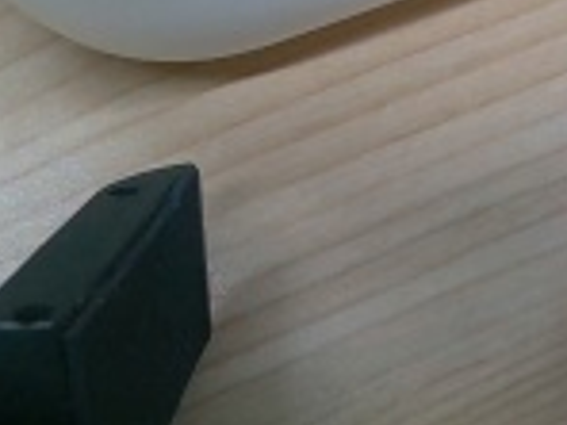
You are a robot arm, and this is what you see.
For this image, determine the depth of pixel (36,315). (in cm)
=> Somewhere near 7.1 centimeters.
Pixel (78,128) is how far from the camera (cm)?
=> It's 12.5 centimeters away.
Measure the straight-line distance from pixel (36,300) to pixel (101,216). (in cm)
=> The distance is about 1.6 centimeters.
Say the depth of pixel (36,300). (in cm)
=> About 7.2 centimeters.
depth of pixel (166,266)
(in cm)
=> Maybe 8.6 centimeters.
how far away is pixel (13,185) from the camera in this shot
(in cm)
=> Close to 12.2 centimeters.
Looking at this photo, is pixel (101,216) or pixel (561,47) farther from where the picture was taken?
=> Probably pixel (561,47).
